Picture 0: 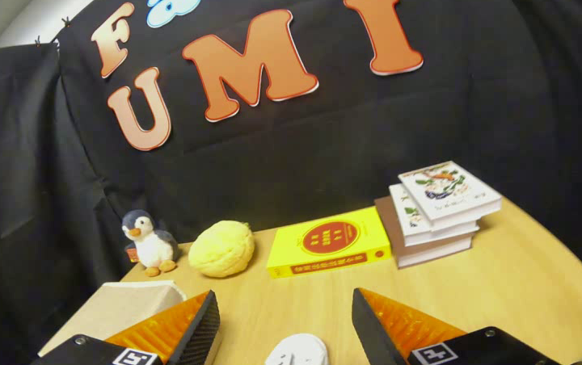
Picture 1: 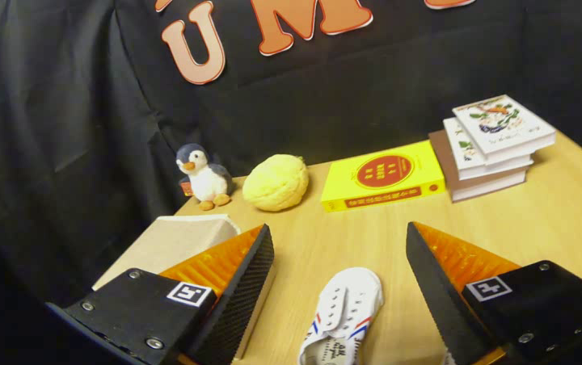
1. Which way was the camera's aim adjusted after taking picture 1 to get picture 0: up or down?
up
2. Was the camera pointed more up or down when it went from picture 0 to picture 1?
down
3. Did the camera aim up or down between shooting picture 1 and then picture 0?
up
